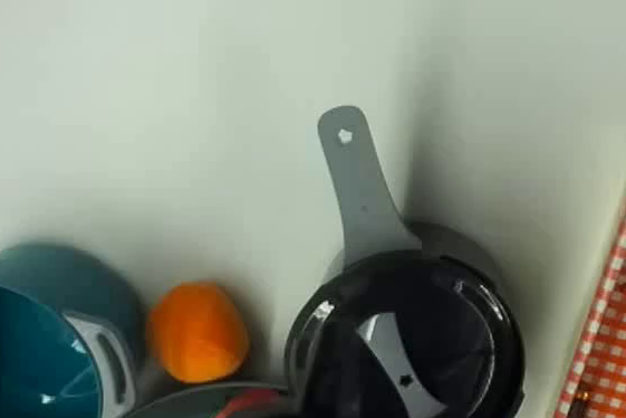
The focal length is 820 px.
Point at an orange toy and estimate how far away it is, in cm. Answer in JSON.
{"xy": [196, 332], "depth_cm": 44.2}
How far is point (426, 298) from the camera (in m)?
0.380
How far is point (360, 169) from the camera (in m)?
0.382
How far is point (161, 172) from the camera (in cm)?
45.9
